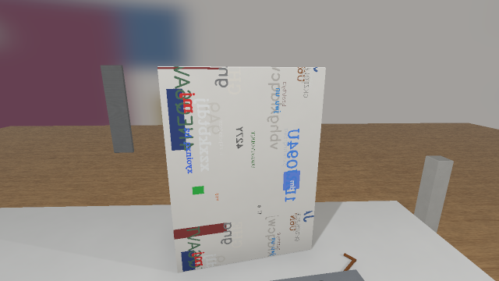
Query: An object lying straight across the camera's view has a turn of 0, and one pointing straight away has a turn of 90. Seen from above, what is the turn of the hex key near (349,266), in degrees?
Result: Approx. 44°.
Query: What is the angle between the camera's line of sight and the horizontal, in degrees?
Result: Approx. 15°.
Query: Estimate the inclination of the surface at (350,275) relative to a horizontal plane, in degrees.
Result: Approx. 0°.
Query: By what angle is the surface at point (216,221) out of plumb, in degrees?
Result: Approx. 0°.
